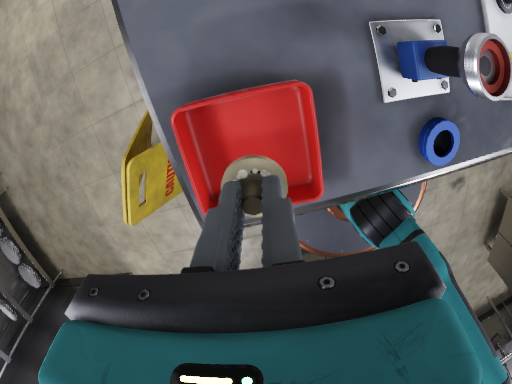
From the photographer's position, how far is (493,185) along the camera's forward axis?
4.005 ft

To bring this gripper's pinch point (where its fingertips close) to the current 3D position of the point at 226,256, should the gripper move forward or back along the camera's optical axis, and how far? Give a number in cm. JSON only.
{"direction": "back", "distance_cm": 6.1}

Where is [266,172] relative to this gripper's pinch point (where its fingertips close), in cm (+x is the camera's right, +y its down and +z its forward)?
(0.8, -1.2, -0.1)

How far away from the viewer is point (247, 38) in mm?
208

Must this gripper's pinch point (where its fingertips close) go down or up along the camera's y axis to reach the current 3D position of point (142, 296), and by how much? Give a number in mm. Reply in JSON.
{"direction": "down", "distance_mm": 30}

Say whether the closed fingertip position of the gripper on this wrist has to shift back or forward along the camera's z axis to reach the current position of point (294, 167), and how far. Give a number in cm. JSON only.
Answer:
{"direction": "forward", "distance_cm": 11.8}

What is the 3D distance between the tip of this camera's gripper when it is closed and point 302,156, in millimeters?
129

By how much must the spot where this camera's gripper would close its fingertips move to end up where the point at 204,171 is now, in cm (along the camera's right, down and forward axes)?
(-5.6, -2.3, 12.0)

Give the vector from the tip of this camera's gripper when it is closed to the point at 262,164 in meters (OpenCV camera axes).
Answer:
(0.005, -0.017, -0.003)

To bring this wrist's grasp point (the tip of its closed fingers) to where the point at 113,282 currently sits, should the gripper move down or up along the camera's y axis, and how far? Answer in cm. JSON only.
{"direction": "down", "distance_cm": 2.9}

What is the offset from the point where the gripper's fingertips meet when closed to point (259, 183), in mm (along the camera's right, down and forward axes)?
(4, -5, -1)

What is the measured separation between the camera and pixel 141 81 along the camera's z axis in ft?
0.753

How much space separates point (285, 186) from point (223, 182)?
0.129 ft

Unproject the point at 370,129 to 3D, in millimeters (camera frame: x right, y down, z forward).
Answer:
(128, -70, 251)

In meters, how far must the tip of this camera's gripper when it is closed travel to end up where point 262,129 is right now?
0.117

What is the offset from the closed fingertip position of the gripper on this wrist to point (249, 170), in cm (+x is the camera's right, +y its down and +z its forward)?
(-0.2, -1.3, -0.1)

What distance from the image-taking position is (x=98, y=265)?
1.593 m

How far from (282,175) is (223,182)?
3.7cm

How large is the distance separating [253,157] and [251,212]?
0.109 feet

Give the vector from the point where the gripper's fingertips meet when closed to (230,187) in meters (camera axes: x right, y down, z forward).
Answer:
(-0.013, -0.003, -0.013)
